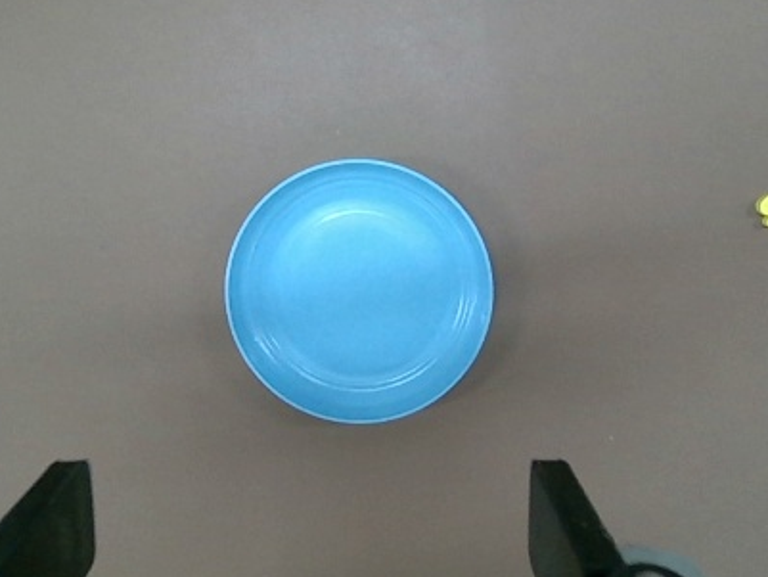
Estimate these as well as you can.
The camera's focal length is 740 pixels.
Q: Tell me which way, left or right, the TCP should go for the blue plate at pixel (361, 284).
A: Right
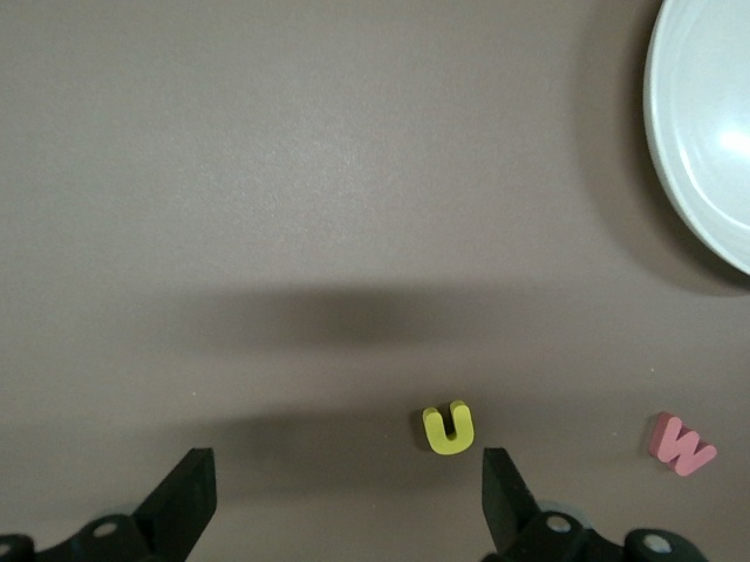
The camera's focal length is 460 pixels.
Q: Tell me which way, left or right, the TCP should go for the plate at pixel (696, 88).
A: Right
